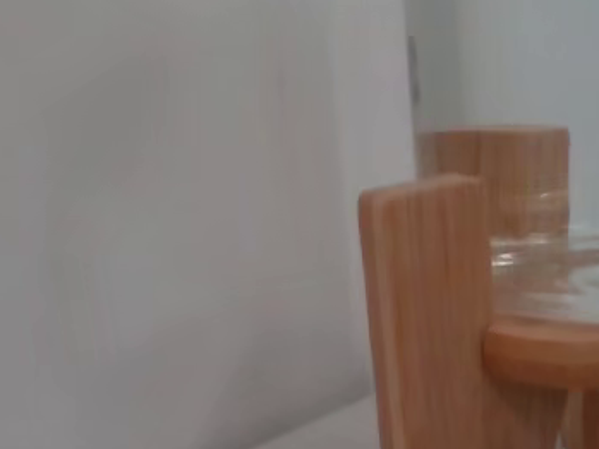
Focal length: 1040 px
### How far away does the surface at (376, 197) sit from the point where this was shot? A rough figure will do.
Judging by eye, the surface at (376, 197) is 26 cm from the camera.

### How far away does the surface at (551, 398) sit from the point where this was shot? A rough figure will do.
Judging by eye, the surface at (551, 398) is 29 cm from the camera.

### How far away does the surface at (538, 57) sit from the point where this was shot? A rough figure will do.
Judging by eye, the surface at (538, 57) is 27 cm from the camera.

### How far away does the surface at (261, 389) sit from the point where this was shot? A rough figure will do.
Judging by eye, the surface at (261, 389) is 49 cm from the camera.

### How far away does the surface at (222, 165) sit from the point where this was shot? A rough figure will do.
Judging by eye, the surface at (222, 165) is 46 cm from the camera.

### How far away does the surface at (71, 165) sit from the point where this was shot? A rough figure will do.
Judging by eye, the surface at (71, 165) is 41 cm from the camera.

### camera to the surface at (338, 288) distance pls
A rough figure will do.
Seen from the camera, the surface at (338, 288) lies at a depth of 52 cm.

